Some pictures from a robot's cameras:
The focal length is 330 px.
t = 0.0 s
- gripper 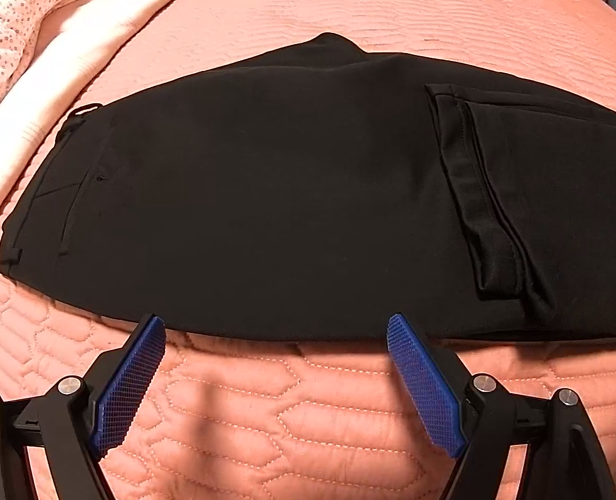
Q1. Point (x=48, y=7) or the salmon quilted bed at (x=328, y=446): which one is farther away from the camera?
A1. point (x=48, y=7)

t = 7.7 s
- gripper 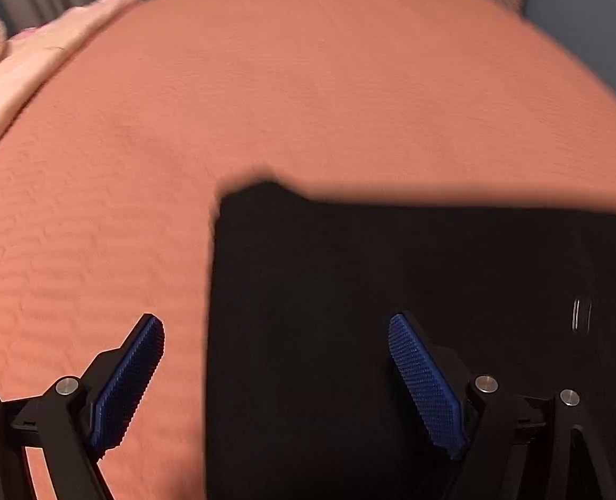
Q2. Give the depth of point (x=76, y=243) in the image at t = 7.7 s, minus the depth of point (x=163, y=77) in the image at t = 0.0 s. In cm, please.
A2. -10.6

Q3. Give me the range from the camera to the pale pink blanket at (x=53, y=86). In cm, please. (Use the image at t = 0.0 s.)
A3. 32.7

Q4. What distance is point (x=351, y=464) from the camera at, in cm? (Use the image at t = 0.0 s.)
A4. 12.0

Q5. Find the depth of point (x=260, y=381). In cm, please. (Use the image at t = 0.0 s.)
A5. 14.7

